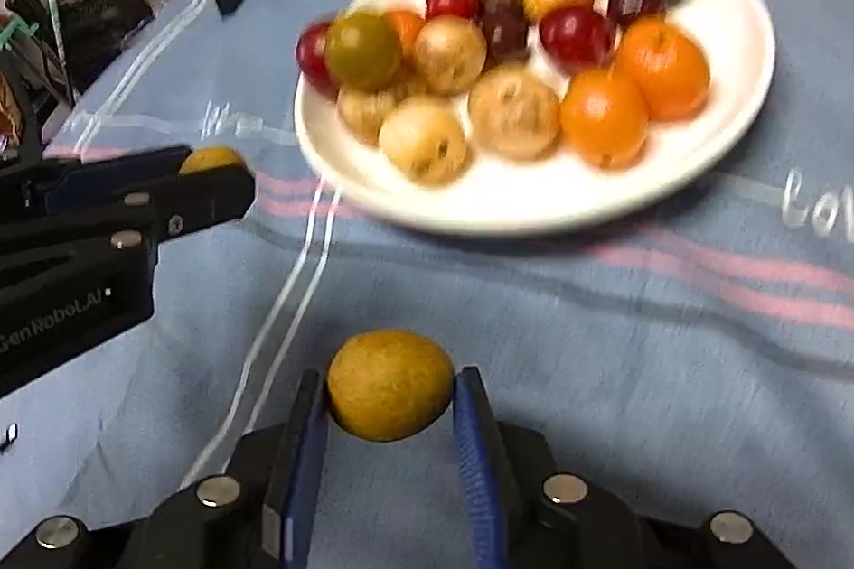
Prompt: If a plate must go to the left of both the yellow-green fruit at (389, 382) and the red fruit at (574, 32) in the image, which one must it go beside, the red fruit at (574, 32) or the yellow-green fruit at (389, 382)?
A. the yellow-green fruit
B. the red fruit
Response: A

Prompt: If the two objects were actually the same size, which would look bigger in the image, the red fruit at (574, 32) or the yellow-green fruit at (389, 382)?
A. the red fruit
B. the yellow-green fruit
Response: B

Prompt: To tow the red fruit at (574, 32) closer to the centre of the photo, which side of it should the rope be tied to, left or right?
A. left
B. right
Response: A

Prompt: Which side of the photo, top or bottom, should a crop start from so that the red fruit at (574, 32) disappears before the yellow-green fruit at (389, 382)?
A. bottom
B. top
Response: B

